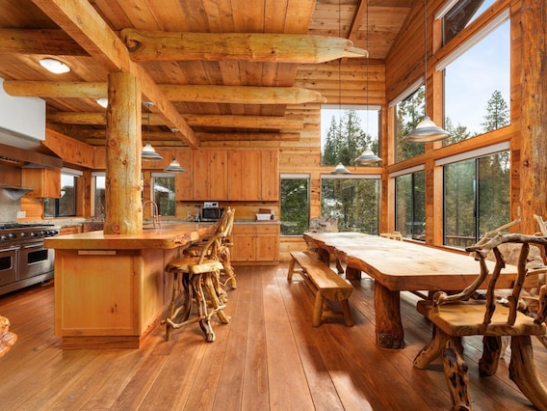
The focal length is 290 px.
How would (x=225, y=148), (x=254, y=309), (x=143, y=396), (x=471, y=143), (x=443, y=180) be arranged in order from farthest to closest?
(x=225, y=148)
(x=443, y=180)
(x=471, y=143)
(x=254, y=309)
(x=143, y=396)

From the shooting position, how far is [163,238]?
7.39 feet

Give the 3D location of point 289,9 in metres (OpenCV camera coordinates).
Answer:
(0.15, -1.79, 2.60)

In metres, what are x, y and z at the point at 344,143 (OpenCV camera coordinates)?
(1.64, -1.44, 6.61)

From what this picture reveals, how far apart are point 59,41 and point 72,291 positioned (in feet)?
7.18

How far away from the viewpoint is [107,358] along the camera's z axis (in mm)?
2131

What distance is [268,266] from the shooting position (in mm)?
5641

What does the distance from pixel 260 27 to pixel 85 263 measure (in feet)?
8.79

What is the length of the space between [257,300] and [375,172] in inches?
169

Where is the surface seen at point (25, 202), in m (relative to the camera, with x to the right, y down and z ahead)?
(-4.15, -0.06, 4.77)

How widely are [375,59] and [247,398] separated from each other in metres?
7.06

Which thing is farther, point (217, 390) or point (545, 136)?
point (545, 136)

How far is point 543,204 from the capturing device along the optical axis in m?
2.95

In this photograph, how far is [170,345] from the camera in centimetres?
233

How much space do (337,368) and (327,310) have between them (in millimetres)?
1007

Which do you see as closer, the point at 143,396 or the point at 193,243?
the point at 143,396

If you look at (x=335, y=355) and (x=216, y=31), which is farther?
(x=216, y=31)

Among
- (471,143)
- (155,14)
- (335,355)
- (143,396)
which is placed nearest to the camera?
(143,396)

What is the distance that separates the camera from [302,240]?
21.2 ft

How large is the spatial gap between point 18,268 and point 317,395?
4.17m

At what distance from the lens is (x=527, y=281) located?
2.17 m

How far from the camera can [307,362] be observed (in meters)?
2.06

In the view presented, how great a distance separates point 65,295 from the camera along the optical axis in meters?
2.27
